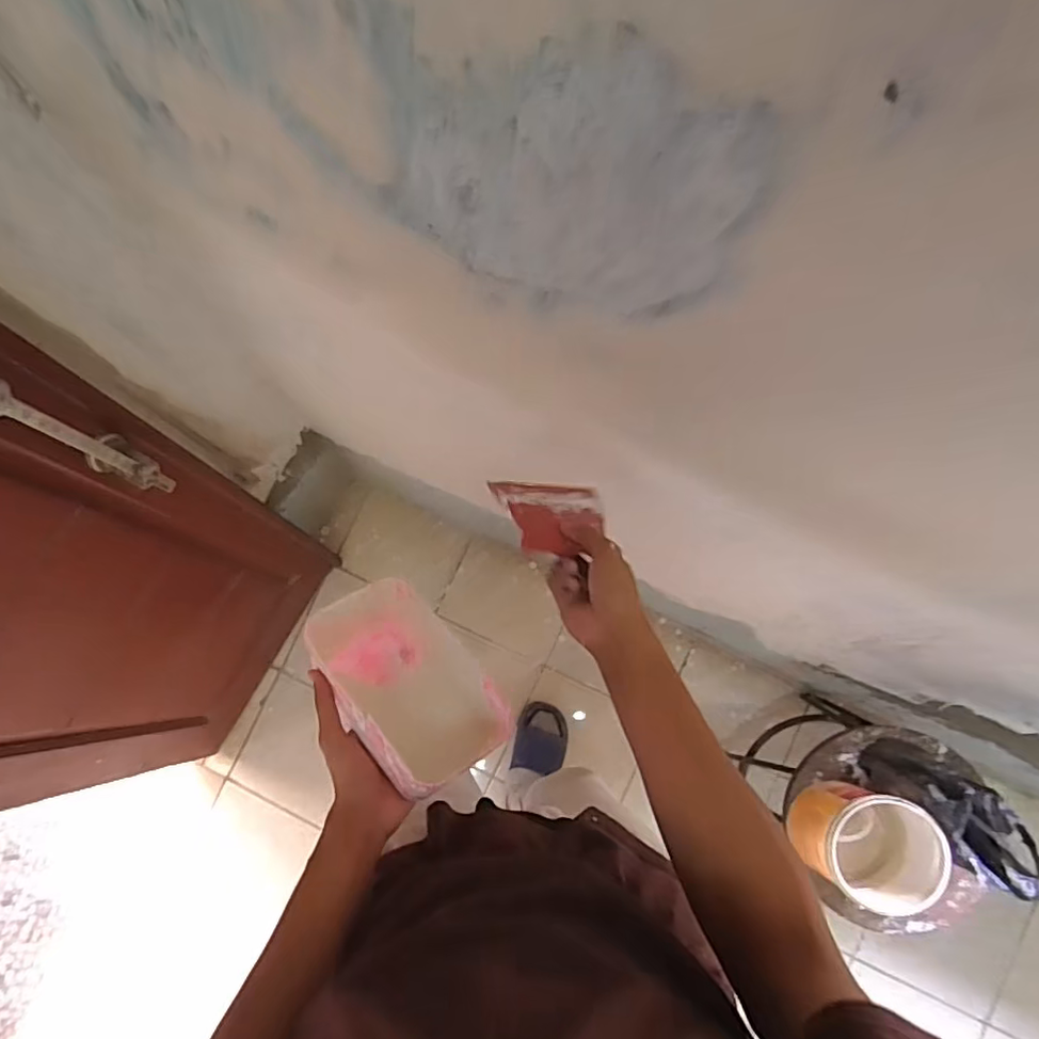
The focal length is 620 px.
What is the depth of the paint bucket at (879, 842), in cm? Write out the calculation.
Edge pixels: (794, 849), (951, 849)
True size ~ 23.8 cm
Size in pixels = 951 - 794 = 157 px
Depth = focal length * true size / size in pixels = 620 * 23.8 / 157 = 94.0 cm
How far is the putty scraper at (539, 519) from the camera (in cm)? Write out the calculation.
Edge pixels: (491, 493), (600, 501)
True size ~ 11.2 cm
Size in pixels = sqrt((600 - 491)**2 + (501 - 493)**2) = 109 px
Depth = focal length * true size / size in pixels = 620 * 11.2 / 109 = 63.7 cm
